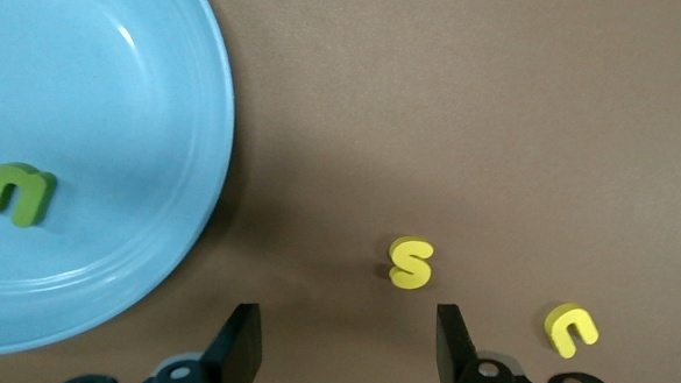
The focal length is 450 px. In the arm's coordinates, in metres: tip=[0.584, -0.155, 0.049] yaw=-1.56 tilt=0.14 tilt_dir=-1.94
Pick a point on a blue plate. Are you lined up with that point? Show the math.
Blue plate: at (118, 87)
Where the gripper would land: (339, 264)
Error right in the image ≈ -0.093 m
Error up in the image ≈ 0.088 m
Image right, in the arm's axes = (cos(yaw), sin(yaw)) = (cos(-1.56), sin(-1.56)) = (0.011, -1.000)
Image up, in the arm's axes = (-sin(yaw), cos(yaw)) = (1.000, 0.011)
Move = error right * image right + error up * image up = -0.093 * (0.011, -1.000) + 0.088 * (1.000, 0.011) = (0.087, 0.094) m
New position = tip + move = (0.584, -0.155) + (0.087, 0.094) = (0.671, -0.061) m
Length of the move = sqrt(0.087^2 + 0.094^2) = 0.128 m
Lined up (within 0.02 m)? 0.128 >= 0.02, so no
